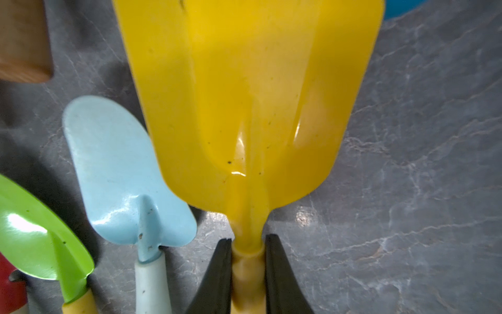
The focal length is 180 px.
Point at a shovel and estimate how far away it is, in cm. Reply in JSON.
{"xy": [136, 213], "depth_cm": 11.7}
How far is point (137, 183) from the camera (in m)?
0.108
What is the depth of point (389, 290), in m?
0.111
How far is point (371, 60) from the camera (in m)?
0.081
